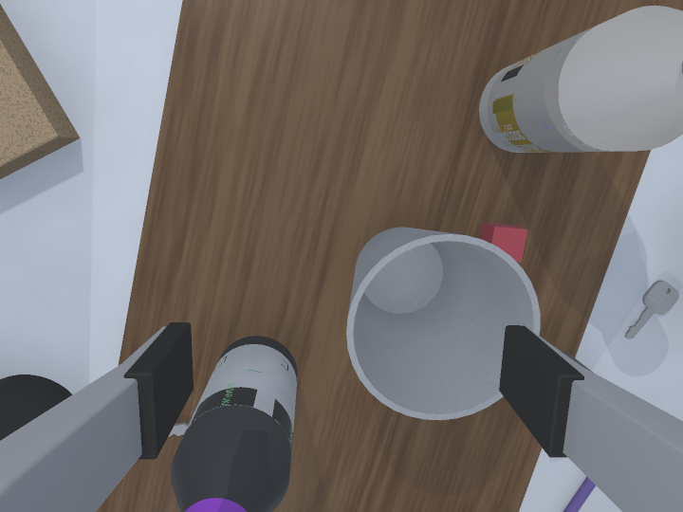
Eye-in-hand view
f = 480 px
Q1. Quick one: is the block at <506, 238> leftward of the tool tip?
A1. No

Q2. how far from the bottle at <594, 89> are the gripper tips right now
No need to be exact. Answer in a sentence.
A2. The gap from the gripper tips to the bottle at <594, 89> is around 14 centimetres.

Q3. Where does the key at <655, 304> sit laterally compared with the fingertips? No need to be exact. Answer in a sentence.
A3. Seen from the wrist camera, the key at <655, 304> is offset from the fingertips by 23 centimetres right.

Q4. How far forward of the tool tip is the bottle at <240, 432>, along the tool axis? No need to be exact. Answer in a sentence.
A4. For the fingertips to be even with the bottle at <240, 432>, the arm must advance 6 centimetres.

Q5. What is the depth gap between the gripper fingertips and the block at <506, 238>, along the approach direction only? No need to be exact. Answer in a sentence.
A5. Along where the gripper points, the separation between its tips and the block at <506, 238> is 16 centimetres.

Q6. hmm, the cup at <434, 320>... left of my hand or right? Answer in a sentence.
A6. In this image, the cup at <434, 320> sits on the gripper's right.

